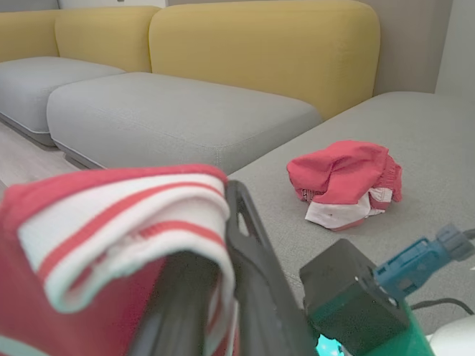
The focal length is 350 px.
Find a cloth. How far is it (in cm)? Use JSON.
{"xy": [345, 176], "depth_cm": 50.9}
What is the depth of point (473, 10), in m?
1.309
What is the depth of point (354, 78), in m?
1.277
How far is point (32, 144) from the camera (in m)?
1.875
